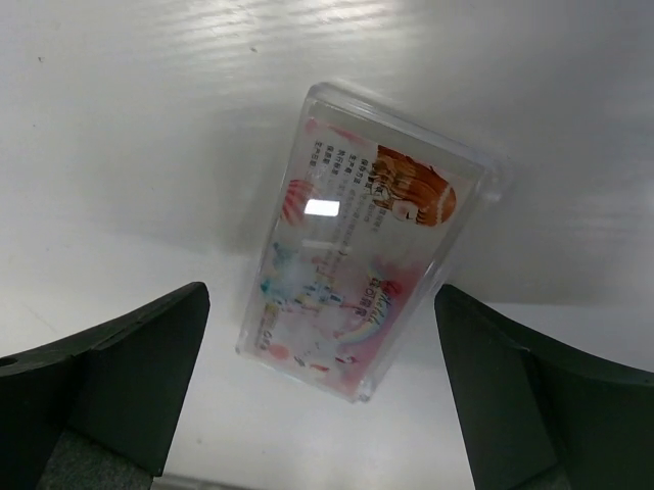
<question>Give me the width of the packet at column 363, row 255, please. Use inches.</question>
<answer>about 2.6 inches</answer>
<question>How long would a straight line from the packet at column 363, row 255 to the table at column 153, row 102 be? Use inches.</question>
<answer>about 3.5 inches</answer>
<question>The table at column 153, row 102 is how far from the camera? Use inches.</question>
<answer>about 5.3 inches</answer>
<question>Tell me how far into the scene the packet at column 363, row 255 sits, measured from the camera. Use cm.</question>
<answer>about 14.5 centimetres</answer>
